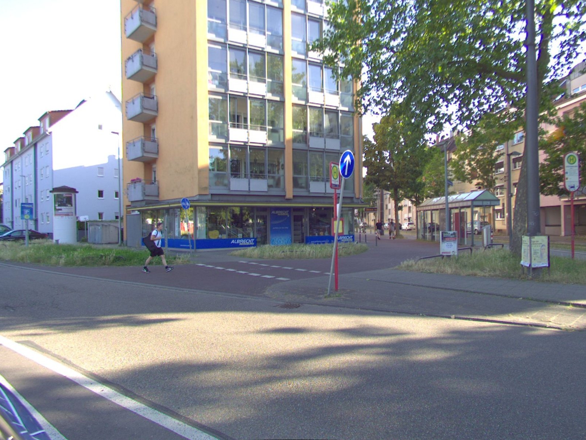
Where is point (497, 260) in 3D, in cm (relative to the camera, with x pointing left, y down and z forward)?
(-682, 130, 1212)

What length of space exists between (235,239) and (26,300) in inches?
543

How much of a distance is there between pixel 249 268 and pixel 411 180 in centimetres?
2109

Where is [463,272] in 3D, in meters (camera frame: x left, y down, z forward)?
(-5.33, 1.60, 11.35)

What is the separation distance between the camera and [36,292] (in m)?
9.22

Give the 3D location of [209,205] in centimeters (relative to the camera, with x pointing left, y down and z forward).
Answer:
(452, -78, 1990)

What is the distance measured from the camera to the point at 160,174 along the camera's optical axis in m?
24.0

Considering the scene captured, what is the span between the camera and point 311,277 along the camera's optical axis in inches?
451

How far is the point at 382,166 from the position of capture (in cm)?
3094

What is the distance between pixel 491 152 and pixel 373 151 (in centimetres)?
1731

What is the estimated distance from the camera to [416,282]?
9814 millimetres

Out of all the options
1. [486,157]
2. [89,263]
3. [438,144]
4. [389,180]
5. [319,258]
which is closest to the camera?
[438,144]

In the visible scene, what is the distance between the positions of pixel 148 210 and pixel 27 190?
131 feet

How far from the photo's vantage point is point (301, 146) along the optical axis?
22.5m

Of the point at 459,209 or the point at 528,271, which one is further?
the point at 459,209

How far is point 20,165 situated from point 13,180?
20.1 ft

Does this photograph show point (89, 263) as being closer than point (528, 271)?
No

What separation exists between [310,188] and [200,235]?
23.5ft

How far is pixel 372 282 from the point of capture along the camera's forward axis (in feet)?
33.9

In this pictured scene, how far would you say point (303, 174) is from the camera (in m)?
24.1

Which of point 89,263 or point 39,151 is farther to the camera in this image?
point 39,151

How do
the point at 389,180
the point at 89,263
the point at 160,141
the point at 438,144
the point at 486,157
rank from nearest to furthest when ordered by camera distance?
the point at 438,144, the point at 89,263, the point at 160,141, the point at 389,180, the point at 486,157

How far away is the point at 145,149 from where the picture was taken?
2376 centimetres
